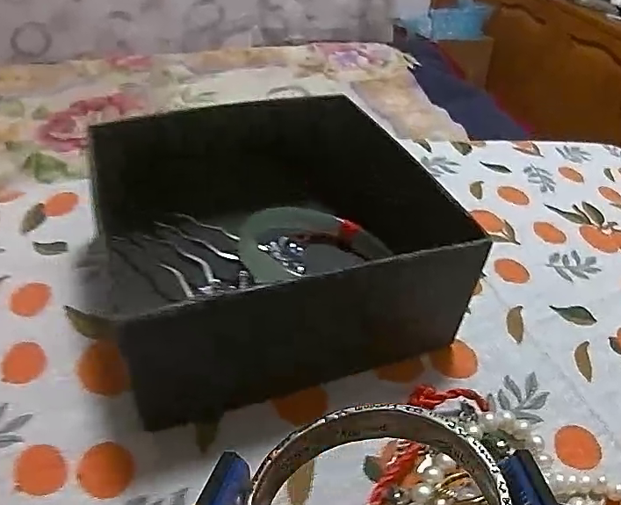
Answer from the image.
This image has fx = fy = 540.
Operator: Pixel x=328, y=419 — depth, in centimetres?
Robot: 12.2 centimetres.
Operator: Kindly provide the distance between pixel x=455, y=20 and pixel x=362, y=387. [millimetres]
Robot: 1848 millimetres or so.
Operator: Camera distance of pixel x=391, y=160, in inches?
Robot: It's 9.2 inches away.
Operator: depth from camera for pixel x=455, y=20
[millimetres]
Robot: That's 1749 millimetres.
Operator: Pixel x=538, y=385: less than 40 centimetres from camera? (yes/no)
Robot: yes
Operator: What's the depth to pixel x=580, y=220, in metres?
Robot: About 0.310 metres from the camera.
